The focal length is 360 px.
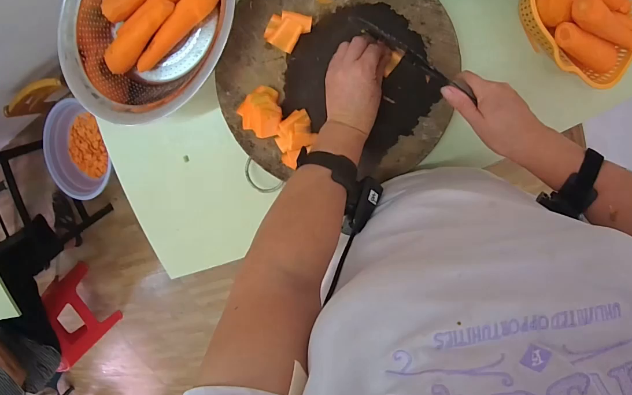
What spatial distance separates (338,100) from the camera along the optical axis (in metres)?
0.420

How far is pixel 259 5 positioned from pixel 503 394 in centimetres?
49.2

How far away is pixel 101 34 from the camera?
17.94 inches

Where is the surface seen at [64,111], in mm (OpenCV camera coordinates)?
(-809, -222, 888)

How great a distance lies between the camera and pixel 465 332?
167 millimetres

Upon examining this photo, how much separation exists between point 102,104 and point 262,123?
23.9cm

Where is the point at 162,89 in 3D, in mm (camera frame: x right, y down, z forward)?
(-246, -158, 502)

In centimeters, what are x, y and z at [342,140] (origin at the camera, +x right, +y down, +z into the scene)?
(3.1, -6.6, 40.4)

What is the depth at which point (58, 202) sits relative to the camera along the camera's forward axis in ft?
4.178

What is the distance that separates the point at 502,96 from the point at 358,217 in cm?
21.2

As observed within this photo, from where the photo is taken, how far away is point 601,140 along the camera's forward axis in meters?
0.860

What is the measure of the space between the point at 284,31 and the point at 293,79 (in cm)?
6.8

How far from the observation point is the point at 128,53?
0.444m

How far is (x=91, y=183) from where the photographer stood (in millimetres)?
1010

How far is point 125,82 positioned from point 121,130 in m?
0.091

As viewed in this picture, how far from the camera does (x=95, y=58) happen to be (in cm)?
45.2

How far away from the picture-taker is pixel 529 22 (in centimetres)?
41.1

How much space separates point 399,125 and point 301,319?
0.313 m
